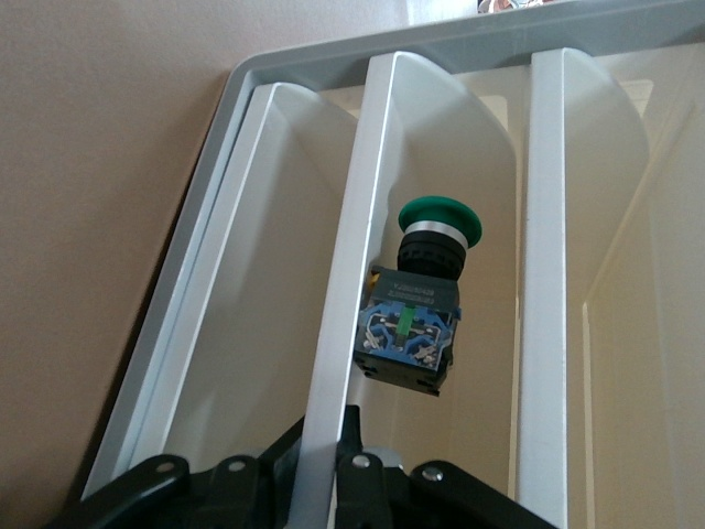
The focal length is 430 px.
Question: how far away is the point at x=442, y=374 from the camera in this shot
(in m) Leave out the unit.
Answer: 0.150

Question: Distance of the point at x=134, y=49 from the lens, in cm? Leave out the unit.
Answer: 16.8

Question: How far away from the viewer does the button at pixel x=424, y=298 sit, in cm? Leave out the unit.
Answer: 15.7

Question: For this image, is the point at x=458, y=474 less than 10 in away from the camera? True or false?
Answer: true

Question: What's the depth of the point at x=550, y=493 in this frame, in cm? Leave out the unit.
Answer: 11.6

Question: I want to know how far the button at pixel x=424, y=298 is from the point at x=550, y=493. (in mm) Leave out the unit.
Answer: 71

